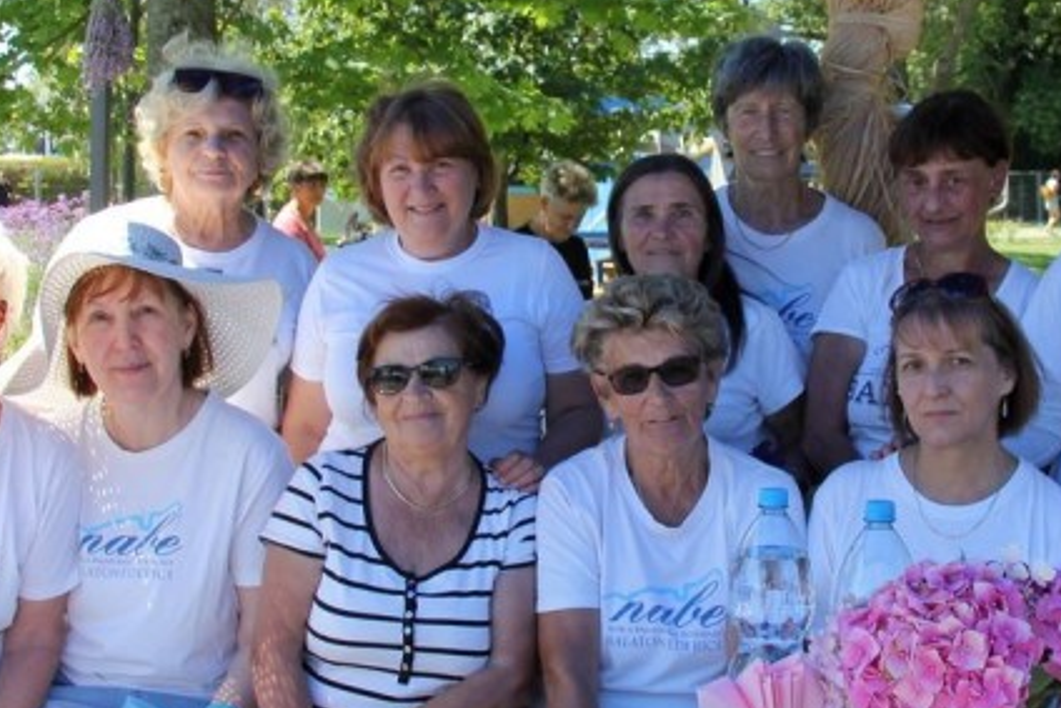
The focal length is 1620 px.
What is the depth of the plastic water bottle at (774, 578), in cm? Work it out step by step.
Endpoints: (773, 486), (770, 662)
Actual size ≈ 25.6 cm
Size in the image = √((773 - 770)² + (662 - 486)²) = 176 px
Depth = focal length × actual size / size in the image = 1620 × 25.6 / 176 = 235.6 cm
